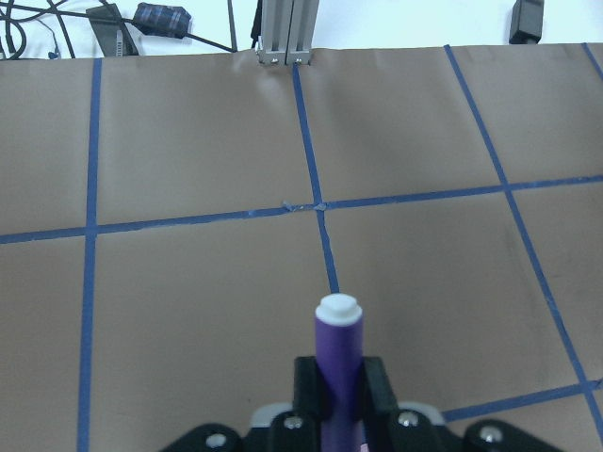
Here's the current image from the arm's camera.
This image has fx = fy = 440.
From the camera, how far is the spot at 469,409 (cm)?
42.4
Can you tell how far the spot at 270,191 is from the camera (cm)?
50.2
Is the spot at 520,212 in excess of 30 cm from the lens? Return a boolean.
true
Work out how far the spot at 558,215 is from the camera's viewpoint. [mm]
540
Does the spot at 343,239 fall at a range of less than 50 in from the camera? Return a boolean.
true
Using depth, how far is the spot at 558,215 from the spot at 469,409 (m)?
0.272
